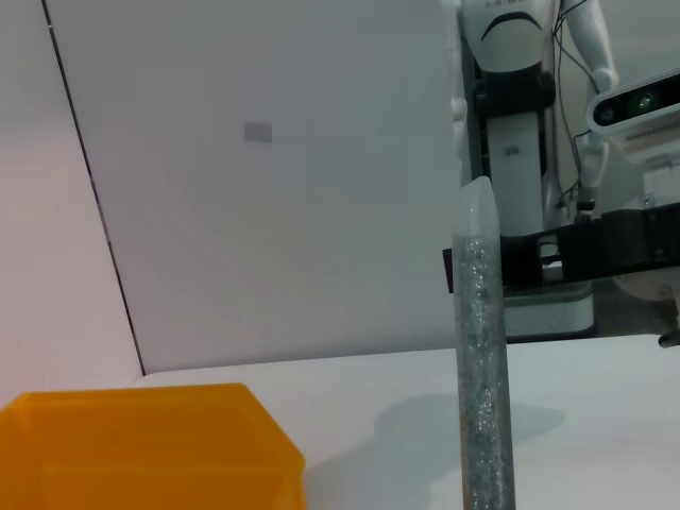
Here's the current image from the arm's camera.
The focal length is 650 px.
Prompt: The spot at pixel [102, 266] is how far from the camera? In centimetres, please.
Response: Approx. 73.2 centimetres

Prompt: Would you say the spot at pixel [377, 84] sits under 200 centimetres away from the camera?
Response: Yes

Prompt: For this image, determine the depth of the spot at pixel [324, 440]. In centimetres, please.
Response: Approx. 58.4 centimetres

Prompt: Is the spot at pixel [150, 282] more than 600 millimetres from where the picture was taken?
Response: Yes

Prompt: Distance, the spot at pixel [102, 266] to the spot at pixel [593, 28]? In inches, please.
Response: Approx. 72.1 inches

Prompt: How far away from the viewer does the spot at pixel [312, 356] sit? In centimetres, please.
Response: Approx. 75.7 centimetres

